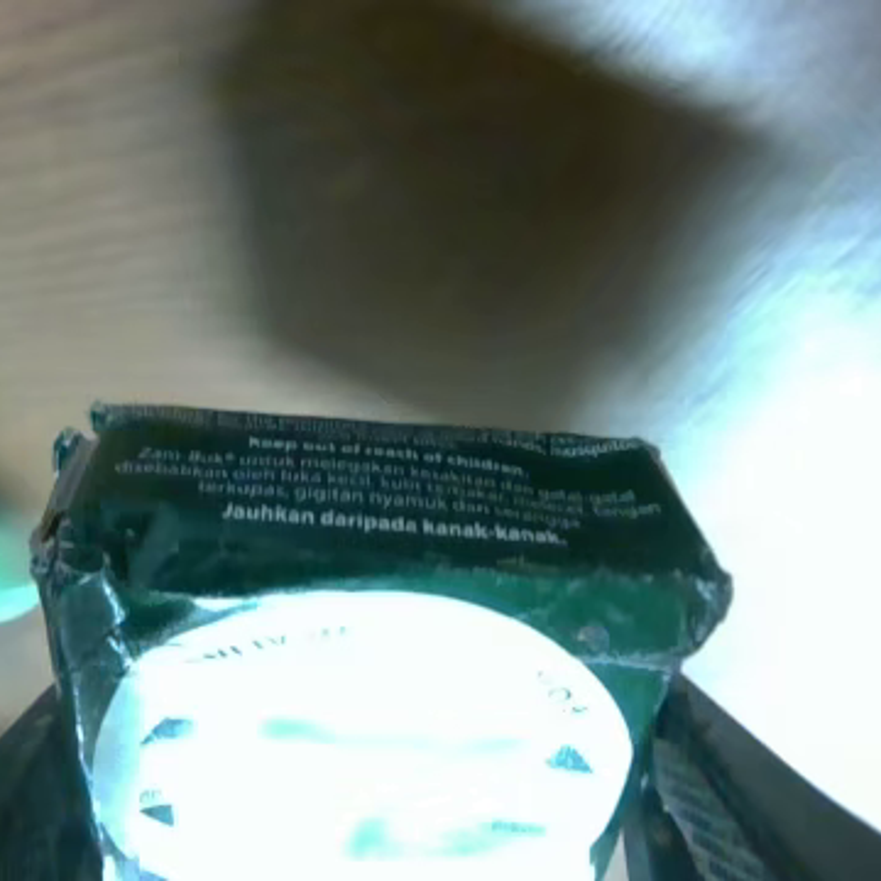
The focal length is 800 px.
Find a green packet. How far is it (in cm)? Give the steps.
Pixel: (380, 613)
Edge pixels: (52, 643), (701, 643)
Span in the image = 701 - 52 = 649 px
Physical span ~ 5.4 cm
Distance from the camera = focal length * physical span / span in the image = 800 * 5.4 / 649 = 6.7 cm
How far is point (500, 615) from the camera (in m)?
0.06
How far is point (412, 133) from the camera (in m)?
0.09
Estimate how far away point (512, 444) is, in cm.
7.8
